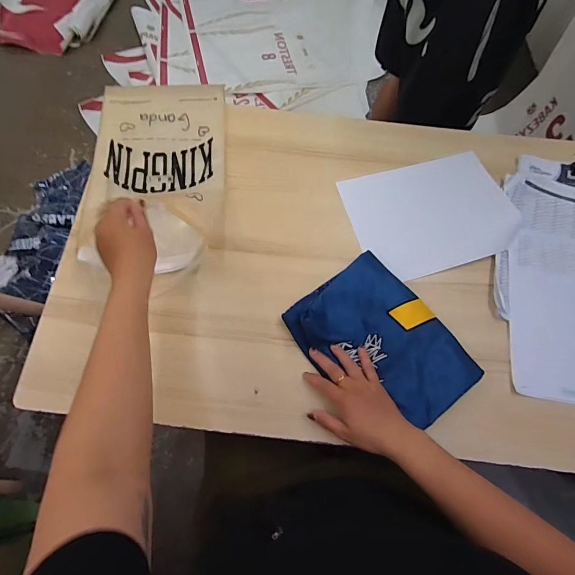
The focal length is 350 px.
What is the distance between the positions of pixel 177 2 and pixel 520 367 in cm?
251.1

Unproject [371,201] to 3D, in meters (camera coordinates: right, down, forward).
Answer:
(0.154, -0.157, 0.635)

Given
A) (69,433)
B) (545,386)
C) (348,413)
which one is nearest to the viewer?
(69,433)

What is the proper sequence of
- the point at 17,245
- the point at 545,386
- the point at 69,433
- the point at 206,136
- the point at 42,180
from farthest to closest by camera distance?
the point at 42,180
the point at 17,245
the point at 206,136
the point at 545,386
the point at 69,433

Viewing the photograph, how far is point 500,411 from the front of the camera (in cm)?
51.4

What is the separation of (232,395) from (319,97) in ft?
5.355

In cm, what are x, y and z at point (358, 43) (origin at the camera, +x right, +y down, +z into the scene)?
(38.2, -130.8, 187.1)

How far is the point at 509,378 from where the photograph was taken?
523mm

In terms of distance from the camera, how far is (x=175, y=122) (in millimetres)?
660

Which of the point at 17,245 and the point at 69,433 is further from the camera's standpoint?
the point at 17,245

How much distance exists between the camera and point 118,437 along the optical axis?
32.0 centimetres

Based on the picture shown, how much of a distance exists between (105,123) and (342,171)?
44.7 centimetres

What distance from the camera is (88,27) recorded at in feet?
5.964

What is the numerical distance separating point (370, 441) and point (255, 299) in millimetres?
261

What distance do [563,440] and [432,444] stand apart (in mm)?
236

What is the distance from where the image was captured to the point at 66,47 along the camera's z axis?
69.45 inches

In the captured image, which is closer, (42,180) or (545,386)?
(545,386)

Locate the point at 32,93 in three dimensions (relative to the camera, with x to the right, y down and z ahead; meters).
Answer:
(-1.184, -0.896, 1.597)

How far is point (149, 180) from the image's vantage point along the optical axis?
610mm

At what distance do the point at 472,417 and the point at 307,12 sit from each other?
2.320m

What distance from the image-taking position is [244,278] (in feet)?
1.838

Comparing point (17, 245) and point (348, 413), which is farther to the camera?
point (17, 245)

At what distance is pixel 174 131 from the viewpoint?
0.649 metres
